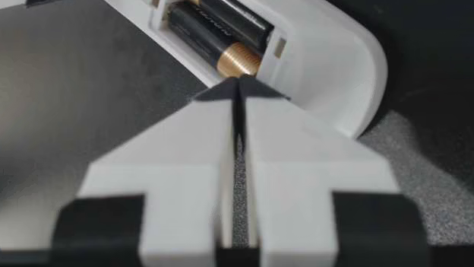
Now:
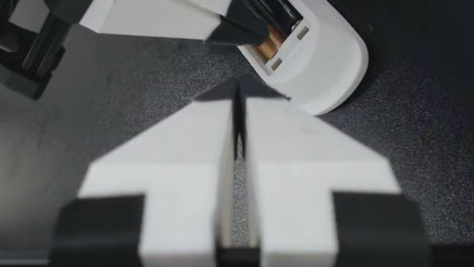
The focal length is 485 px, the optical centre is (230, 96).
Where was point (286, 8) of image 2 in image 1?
[251, 18]
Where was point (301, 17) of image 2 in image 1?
[271, 26]
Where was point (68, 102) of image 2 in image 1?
[70, 177]
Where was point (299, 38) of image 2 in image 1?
[278, 55]
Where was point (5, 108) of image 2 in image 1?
[19, 193]
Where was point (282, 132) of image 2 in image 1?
moved
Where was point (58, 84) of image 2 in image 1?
[56, 158]
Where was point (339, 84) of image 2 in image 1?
[353, 102]
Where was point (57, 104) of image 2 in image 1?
[61, 181]
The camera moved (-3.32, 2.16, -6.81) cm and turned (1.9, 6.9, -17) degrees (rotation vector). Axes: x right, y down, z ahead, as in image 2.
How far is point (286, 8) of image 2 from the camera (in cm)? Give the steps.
Same point in image 1: (251, 18)
Lens distortion: small
With the camera's turn undone = (251, 18) rotated by (-1.9, -6.9, 17) degrees = (213, 35)
Parallax in x = 213 - 286 = -73 px
Pixels from centre = 213 - 230 = -17 px
Depth = (focal length · move right - pixels from centre · move ahead) / parallax = (485 · (-3.32) - (-17) · (-6.81)) / (-73) = (-1610.2 - 115.77) / (-73) = -1725.97 / (-73) = 23.6 cm
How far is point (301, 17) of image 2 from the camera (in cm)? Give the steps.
Same point in image 1: (271, 26)
Lens distortion: small
With the camera's turn undone = (271, 26) rotated by (-1.9, -6.9, 17) degrees = (229, 49)
Parallax in x = 229 - 301 = -72 px
Pixels from centre = 229 - 230 = -1 px
Depth = (focal length · move right - pixels from centre · move ahead) / parallax = (485 · (-3.32) - (-1) · (-6.81)) / (-72) = (-1610.2 - 6.81) / (-72) = -1617.01 / (-72) = 22.5 cm
